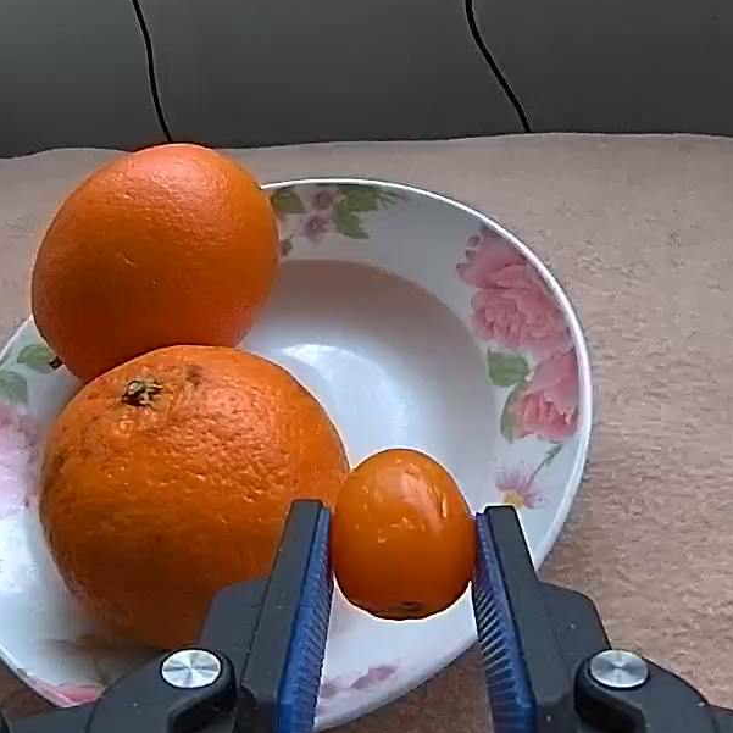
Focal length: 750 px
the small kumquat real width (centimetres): 2
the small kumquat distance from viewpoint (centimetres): 11
